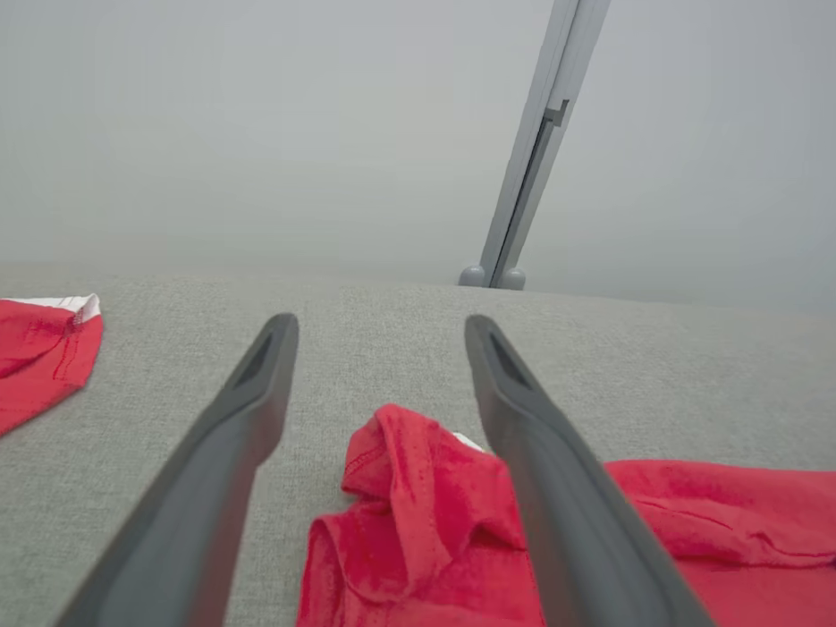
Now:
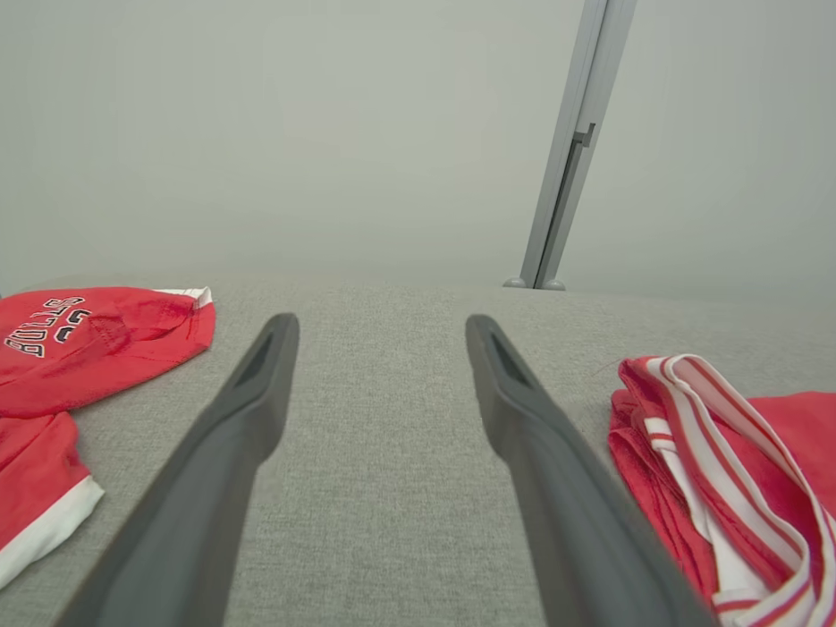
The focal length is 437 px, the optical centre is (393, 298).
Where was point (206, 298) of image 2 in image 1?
[92, 309]
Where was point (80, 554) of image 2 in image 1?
out of view
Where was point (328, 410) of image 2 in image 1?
hidden
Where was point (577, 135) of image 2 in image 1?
[548, 112]
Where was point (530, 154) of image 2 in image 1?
[496, 130]
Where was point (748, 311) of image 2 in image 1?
[724, 321]
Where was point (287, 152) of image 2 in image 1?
[216, 115]
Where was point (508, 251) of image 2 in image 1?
[468, 237]
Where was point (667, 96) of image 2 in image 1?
[646, 74]
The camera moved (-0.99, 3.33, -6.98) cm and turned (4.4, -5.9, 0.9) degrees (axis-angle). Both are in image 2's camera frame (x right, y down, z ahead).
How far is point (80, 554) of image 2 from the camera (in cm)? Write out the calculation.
In image 1: out of view, so can't triangulate
Estimated depth ≈ 19.0 cm
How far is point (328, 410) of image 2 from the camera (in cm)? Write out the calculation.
In image 1: hidden, so can't triangulate
Estimated depth ≈ 27.3 cm
